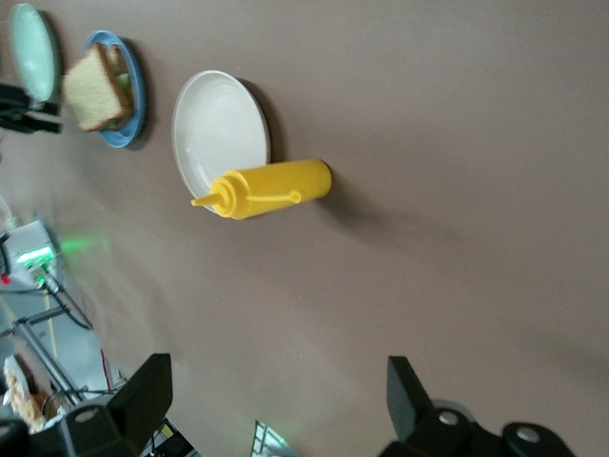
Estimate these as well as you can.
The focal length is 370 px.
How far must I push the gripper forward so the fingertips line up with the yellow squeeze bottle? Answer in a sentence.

Only counting the approach direction, the yellow squeeze bottle is forward of the fingertip plane by 0.179 m.

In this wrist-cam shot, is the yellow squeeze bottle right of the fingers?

No.

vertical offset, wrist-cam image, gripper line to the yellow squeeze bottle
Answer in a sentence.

The tool-frame vertical offset from the gripper line to the yellow squeeze bottle comes out to 0.072 m up.

